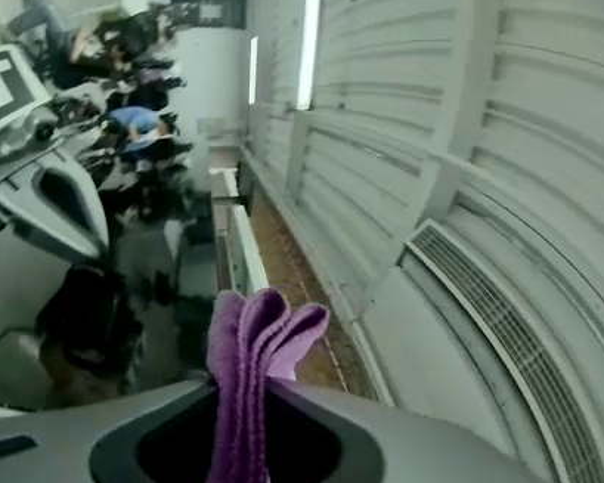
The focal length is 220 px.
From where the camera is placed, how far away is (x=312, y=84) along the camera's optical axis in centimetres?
169.4

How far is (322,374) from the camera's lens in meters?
1.17

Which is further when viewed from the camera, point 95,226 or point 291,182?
point 291,182

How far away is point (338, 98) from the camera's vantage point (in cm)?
201.2

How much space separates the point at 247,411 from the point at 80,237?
0.17 meters

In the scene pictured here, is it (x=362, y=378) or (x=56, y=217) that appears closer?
(x=56, y=217)

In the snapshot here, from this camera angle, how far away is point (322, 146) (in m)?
2.44

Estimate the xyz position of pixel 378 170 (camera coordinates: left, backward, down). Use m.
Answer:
(-0.578, -1.689, -0.525)

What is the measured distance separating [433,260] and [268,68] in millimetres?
4351

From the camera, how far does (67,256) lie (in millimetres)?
110

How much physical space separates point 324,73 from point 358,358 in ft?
8.59

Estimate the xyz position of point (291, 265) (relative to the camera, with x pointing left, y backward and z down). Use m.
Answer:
(0.084, -1.910, 0.200)

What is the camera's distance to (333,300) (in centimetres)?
158.2

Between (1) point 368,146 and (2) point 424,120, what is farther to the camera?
(1) point 368,146

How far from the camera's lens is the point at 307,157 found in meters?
2.78

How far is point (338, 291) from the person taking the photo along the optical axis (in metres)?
1.54

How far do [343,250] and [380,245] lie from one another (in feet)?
1.51

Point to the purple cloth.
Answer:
[262, 327]
